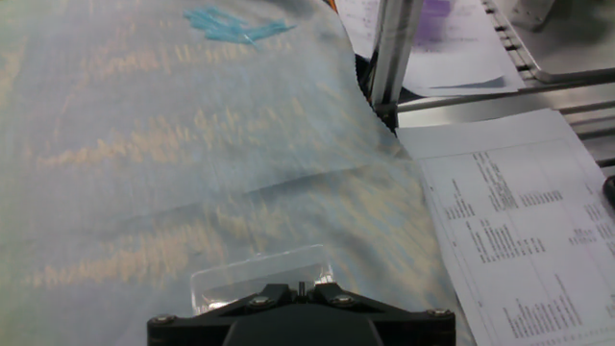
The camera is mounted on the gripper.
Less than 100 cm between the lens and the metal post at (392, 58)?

yes

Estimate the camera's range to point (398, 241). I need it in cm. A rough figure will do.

43 cm

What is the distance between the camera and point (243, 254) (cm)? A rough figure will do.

43 cm

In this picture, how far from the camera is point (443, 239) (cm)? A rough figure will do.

44 cm

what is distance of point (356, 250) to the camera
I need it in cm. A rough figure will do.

43 cm

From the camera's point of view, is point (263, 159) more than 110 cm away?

no

